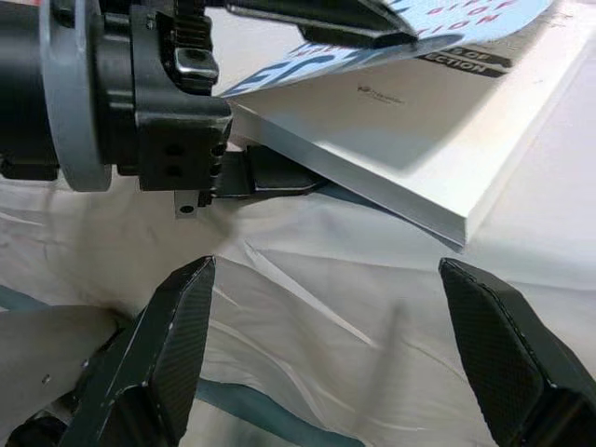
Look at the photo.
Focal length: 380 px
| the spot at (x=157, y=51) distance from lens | 105mm. |
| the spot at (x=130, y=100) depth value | 101mm. |
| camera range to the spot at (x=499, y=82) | 176mm. |
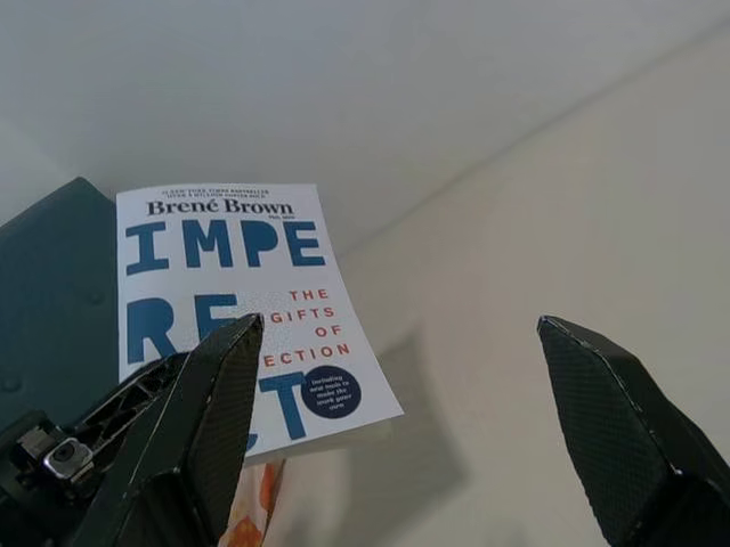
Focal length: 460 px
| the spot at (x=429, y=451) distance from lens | 420mm. |
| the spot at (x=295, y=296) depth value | 306mm. |
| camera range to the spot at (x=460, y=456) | 391mm. |
